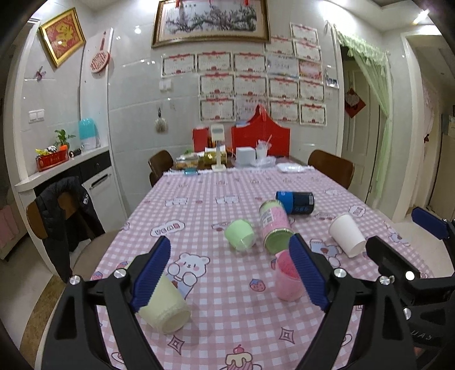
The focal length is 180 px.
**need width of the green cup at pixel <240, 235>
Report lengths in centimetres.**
6

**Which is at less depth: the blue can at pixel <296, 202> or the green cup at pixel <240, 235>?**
green cup

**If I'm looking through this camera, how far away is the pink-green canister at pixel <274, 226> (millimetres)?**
334

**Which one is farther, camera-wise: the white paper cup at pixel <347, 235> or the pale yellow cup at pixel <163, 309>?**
white paper cup

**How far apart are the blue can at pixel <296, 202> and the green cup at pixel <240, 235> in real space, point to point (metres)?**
0.21

